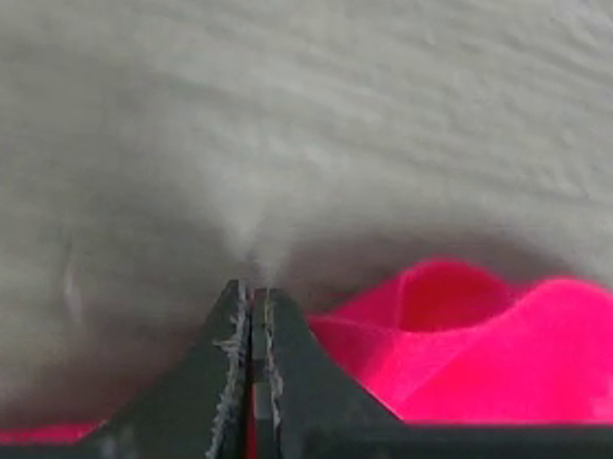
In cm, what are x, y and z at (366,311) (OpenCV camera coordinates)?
(1.1, 1.6, 16.5)

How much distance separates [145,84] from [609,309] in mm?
107

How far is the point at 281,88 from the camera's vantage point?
0.506 feet

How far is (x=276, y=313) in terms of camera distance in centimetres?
12.8

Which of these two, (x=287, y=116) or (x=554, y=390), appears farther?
(x=554, y=390)

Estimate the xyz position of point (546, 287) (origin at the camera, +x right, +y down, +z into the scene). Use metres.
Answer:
(0.048, 0.012, 0.176)

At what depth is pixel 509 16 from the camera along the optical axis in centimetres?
17.0

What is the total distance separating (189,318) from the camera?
0.157 m

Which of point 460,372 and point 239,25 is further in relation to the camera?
point 460,372

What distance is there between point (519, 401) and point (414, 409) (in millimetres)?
24

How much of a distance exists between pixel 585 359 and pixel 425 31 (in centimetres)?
7.6

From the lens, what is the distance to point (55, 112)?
5.50 inches

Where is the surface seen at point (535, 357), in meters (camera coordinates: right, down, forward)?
(0.046, 0.026, 0.176)

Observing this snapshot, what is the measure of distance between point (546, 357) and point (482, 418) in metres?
0.018

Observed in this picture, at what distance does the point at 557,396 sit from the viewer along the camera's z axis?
179 millimetres

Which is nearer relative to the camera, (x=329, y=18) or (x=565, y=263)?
(x=329, y=18)

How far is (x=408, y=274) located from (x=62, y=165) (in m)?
0.069

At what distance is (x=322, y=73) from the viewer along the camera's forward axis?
157mm

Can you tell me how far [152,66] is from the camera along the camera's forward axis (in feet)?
0.473

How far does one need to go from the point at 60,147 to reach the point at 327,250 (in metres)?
0.054

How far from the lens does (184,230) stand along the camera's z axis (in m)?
0.153
